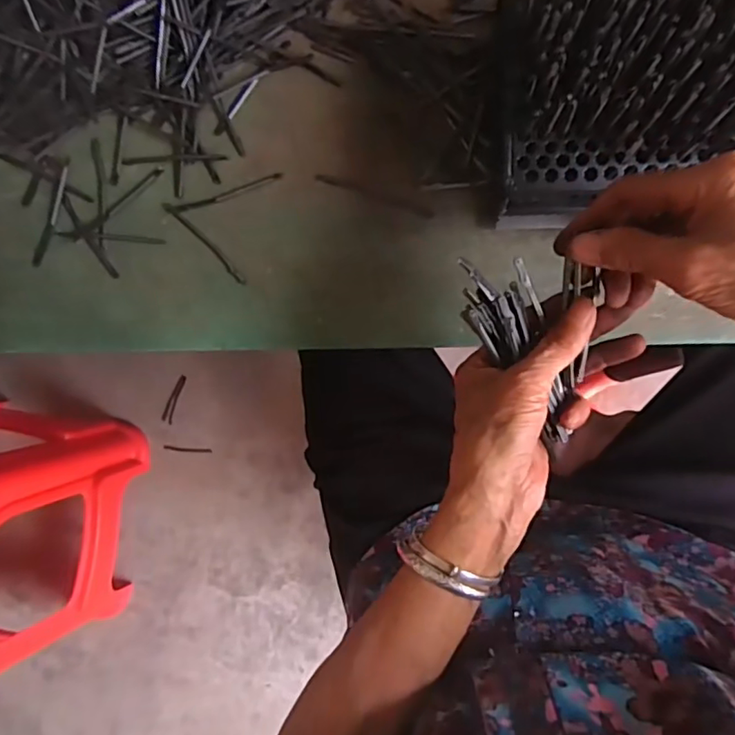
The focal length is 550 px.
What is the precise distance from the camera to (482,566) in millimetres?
301

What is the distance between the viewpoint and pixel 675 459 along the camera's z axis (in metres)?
0.487

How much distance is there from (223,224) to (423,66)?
203mm

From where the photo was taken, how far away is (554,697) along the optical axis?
0.936ft

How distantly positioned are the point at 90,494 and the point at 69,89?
27.53 inches

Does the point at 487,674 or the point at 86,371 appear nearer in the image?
the point at 487,674

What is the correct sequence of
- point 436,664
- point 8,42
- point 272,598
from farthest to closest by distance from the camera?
1. point 272,598
2. point 8,42
3. point 436,664

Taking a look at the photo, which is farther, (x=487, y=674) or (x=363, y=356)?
(x=363, y=356)

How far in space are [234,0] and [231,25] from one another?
2.1 centimetres

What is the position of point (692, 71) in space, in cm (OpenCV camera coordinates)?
(18.4, -16.7, 30.9)

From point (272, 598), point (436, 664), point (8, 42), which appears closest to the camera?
point (436, 664)

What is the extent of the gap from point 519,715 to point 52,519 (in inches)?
42.84

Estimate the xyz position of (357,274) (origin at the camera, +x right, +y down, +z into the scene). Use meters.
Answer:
(-0.008, -0.075, 0.445)

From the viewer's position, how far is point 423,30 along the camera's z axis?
1.414 ft

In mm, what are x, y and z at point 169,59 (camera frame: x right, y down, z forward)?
(-163, -254, 452)

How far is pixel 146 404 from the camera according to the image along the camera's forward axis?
1067 mm

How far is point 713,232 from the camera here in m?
0.257

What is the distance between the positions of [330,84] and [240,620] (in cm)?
98.1

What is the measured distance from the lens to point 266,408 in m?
1.051

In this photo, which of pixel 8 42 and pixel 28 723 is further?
pixel 28 723

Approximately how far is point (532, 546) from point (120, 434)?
34.20 inches

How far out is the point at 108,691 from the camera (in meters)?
1.122

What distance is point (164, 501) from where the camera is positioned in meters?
1.079
